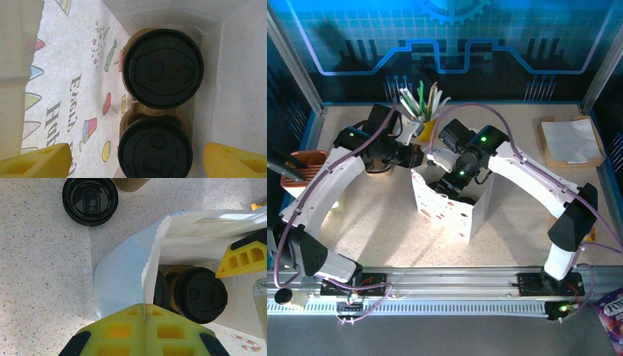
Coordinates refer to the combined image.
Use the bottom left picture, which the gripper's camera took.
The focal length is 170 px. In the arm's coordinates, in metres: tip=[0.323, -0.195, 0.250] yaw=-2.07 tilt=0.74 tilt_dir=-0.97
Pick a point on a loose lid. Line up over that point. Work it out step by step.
Loose lid: at (90, 197)
Spot straight below the gripper: (95, 290)
Offset right in the picture: about -0.019 m
Offset up in the picture: about 0.160 m
Picture right, in the arm's axes = (cos(yaw), sin(yaw)) = (cos(-2.07), sin(-2.07)) = (-0.479, -0.878)
Picture up, in the arm's axes = (-sin(yaw), cos(yaw)) = (0.878, -0.479)
Move = offset right * picture right + offset up * picture up = -0.019 * (-0.479, -0.878) + 0.160 * (0.878, -0.479) = (0.150, -0.060) m
New position = tip + move = (0.323, -0.195) + (0.150, -0.060) = (0.473, -0.255) m
Length of the move = sqrt(0.150^2 + (-0.060)^2) = 0.162 m
Already lined up (within 0.02 m)? 0.162 >= 0.02, so no
